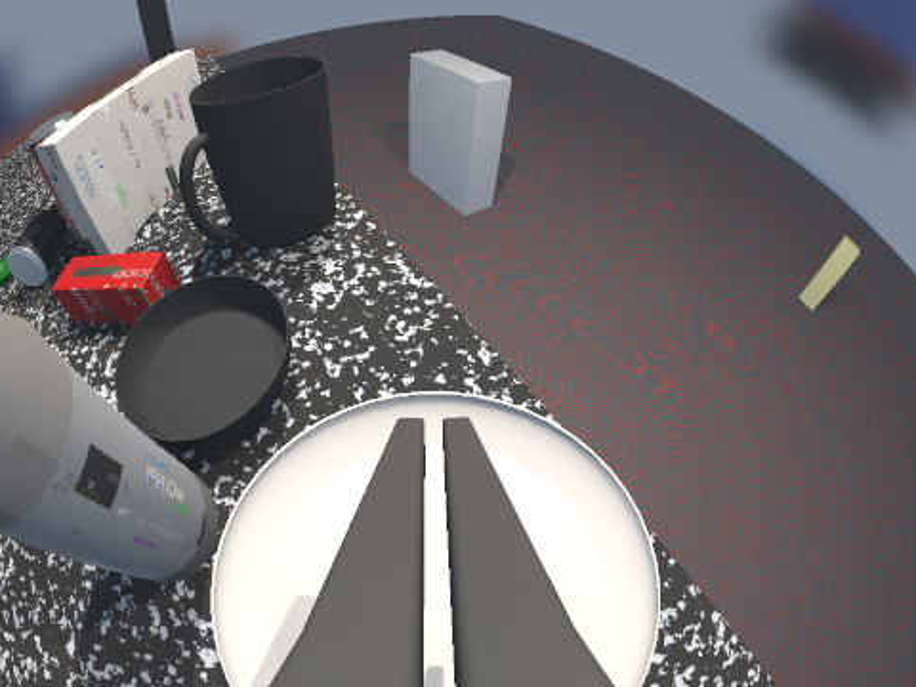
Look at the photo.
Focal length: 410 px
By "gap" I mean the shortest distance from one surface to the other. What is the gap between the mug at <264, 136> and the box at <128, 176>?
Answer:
0.101 metres.
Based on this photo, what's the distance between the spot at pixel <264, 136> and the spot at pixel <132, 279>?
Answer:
0.132 metres.
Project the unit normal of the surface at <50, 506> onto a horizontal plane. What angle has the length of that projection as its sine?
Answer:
90°.
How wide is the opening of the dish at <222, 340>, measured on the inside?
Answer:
0.116 metres.
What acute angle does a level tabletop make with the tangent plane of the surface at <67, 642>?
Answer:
0°.
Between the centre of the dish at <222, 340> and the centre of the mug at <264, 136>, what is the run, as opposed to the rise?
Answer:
0.161 metres.
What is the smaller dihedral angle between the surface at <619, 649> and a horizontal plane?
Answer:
23°.
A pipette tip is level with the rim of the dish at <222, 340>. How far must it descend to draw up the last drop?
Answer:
0.024 metres.
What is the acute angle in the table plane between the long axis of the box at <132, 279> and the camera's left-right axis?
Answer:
0°.
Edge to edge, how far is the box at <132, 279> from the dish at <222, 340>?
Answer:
0.008 metres.
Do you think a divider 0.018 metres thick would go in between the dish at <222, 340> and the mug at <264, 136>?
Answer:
Yes.
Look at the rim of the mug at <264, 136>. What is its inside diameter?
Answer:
0.097 metres.
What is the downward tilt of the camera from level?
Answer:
54°.
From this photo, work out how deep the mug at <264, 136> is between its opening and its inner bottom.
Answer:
0.120 metres.
